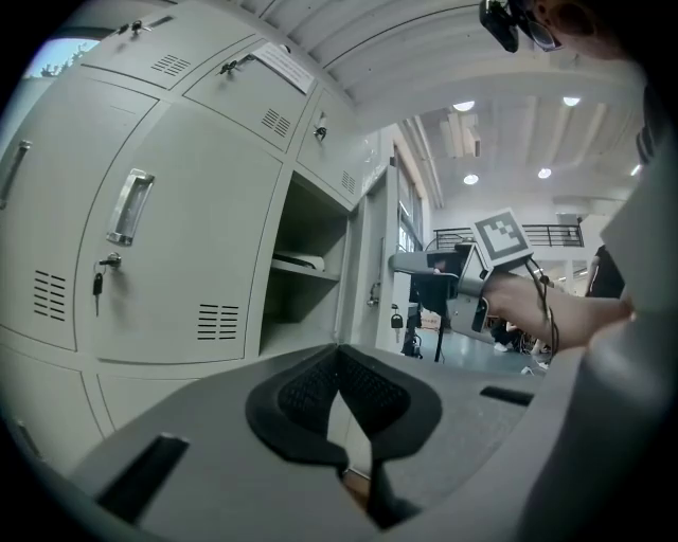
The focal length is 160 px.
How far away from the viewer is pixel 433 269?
190 mm

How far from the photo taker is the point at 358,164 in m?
0.567

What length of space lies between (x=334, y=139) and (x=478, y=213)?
21.273 feet

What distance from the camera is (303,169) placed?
1.192 ft

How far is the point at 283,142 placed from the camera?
0.313 meters

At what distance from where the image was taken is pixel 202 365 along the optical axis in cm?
20.1

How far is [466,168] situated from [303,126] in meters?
6.027

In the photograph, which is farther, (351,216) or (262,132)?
(351,216)

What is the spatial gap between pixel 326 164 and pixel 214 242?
37.7 cm

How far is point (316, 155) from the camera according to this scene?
15.53 inches

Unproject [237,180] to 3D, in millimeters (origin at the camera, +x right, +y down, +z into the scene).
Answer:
(-185, -164, 247)

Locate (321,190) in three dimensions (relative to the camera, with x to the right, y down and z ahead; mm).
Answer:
(-44, -218, 416)

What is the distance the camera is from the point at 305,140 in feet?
1.191

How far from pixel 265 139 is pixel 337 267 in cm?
44.7

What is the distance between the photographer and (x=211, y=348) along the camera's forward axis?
217mm

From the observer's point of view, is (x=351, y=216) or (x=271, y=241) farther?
(x=351, y=216)

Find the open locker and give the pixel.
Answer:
(308,265)

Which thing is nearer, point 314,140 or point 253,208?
point 253,208
